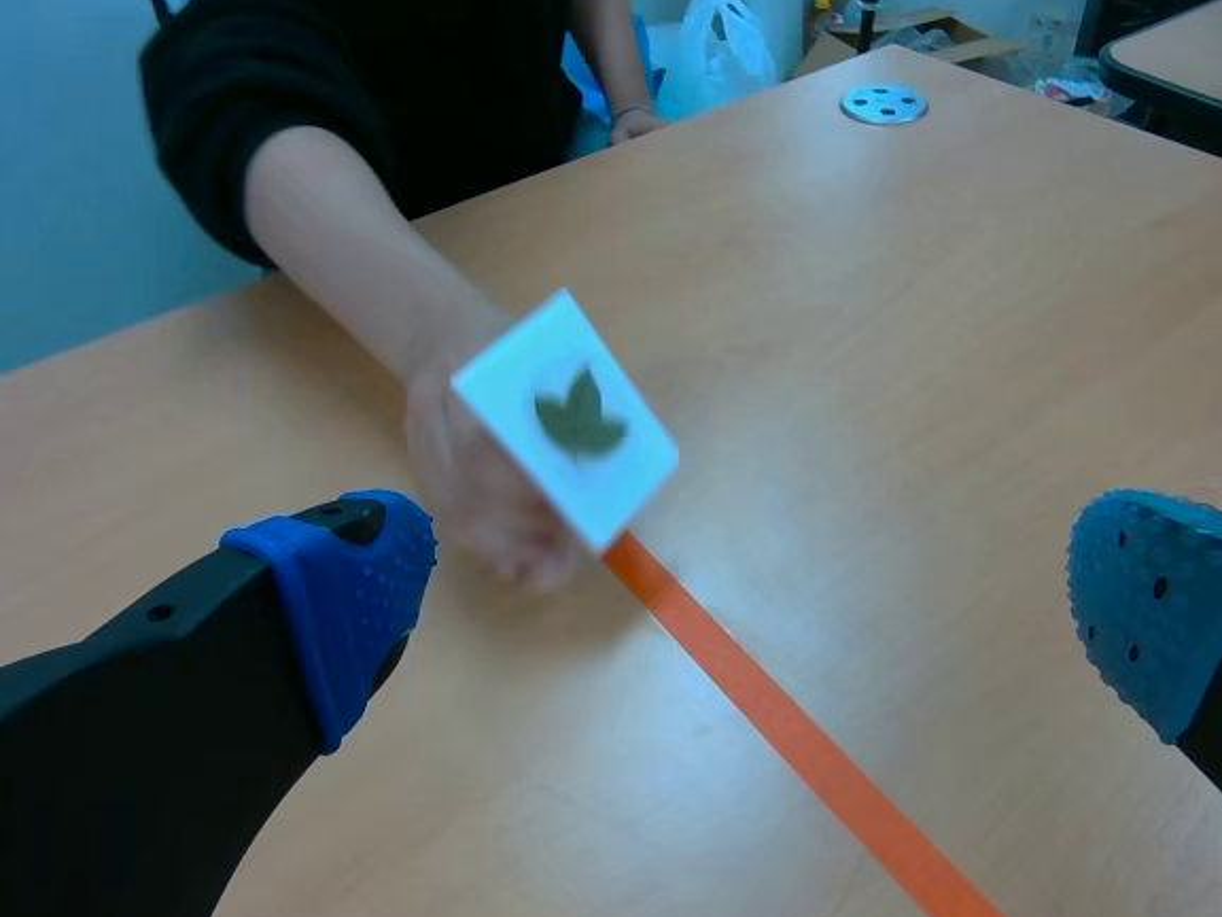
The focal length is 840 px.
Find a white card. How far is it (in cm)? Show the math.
Location: (548, 387)
Endpoints: (505, 334), (647, 500)
Size in pixels = √((647 − 505)² + (500 − 334)²) = 218 px
Actual size ≈ 9.3 cm
Distance from the camera = focal length × actual size ÷ size in pixels = 840 × 9.3 ÷ 218 = 35.8 cm
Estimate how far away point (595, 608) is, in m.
0.380
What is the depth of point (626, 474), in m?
0.356
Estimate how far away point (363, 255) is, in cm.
40.3
